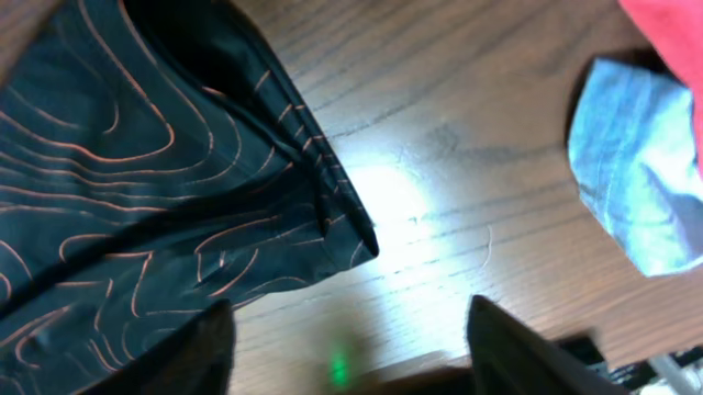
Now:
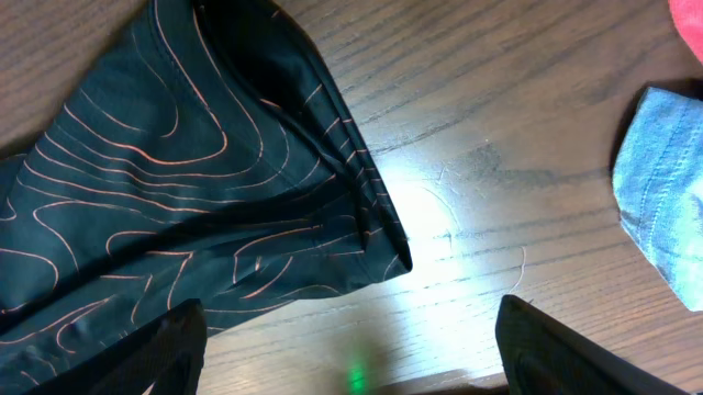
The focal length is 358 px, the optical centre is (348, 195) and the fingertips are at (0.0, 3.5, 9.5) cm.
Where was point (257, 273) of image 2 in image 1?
[223, 269]
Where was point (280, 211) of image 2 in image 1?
[239, 204]
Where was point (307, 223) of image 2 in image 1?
[266, 214]
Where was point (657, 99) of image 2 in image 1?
[604, 70]
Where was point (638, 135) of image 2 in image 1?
[588, 107]
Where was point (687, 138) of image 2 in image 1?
[633, 108]
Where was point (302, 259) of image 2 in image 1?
[267, 251]
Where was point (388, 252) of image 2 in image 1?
[353, 239]
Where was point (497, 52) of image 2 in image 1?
[445, 29]
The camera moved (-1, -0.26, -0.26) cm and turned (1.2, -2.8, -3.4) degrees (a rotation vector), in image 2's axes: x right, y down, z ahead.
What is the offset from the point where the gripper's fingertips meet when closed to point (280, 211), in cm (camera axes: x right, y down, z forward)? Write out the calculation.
Same point in image 1: (239, 204)
Lens distortion: small
Corrected for the turn = (239, 204) rotated by (-1.2, 2.8, 3.4) degrees = (257, 205)
Parallax in x = 257 - 280 = -23 px
Pixels from centre = 257 - 348 = -91 px
Depth = (focal length * move right - pixels from centre * move ahead) / parallax = (358 * (-1) - (-91) * (-0.26)) / (-23) = (-358 - 23.66) / (-23) = -381.66 / (-23) = 16.6 cm
Right of the camera = (x - centre x) * depth / focal length = (280 - 348) * 16.6 / 358 = -3.2 cm
Down from the camera = (y - centre y) * depth / focal length = (211 - 195) * 16.6 / 358 = 0.7 cm
Offset = (right, down, depth) - fingertips = (-3.2, 0.7, 16.6) - (0.0, 3.5, 9.5) = (-3.2, -2.8, 7.1) cm
Between the fingers? no
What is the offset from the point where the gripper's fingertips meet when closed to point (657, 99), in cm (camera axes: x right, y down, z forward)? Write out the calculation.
Same point in image 1: (604, 70)
Lens distortion: small
Corrected for the turn = (604, 70) rotated by (-1.2, 2.8, 3.4) degrees = (637, 90)
Parallax in x = 637 - 657 = -20 px
Pixels from centre = 637 - 348 = 289 px
Depth = (focal length * move right - pixels from centre * move ahead) / parallax = (358 * (-1) - 289 * (-0.26)) / (-20) = (-358 - (-75.14)) / (-20) = -282.86 / (-20) = 14.1 cm
Right of the camera ~ 12.3 cm
Down from the camera ~ -3.9 cm
Offset = (right, down, depth) - fingertips = (12.3, -3.9, 14.1) - (0.0, 3.5, 9.5) = (12.3, -7.4, 4.6) cm
Between the fingers? no
